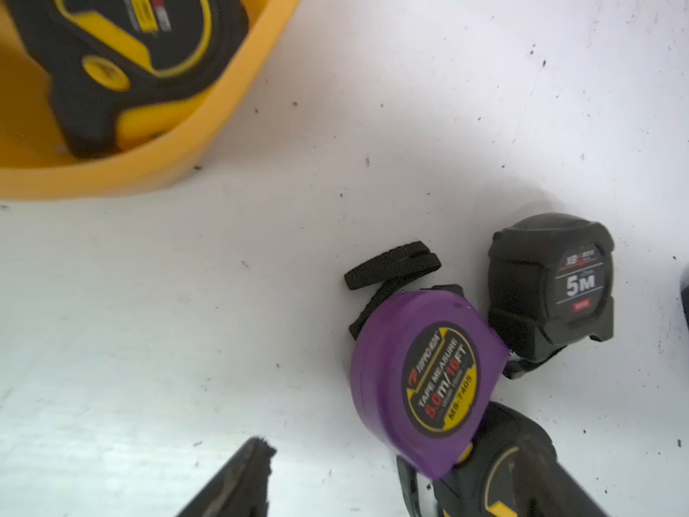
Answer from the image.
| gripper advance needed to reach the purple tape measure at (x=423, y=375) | 46 millimeters |
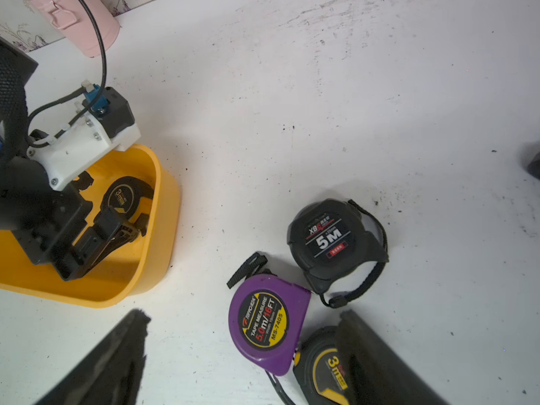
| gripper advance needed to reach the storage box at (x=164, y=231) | 159 millimeters |
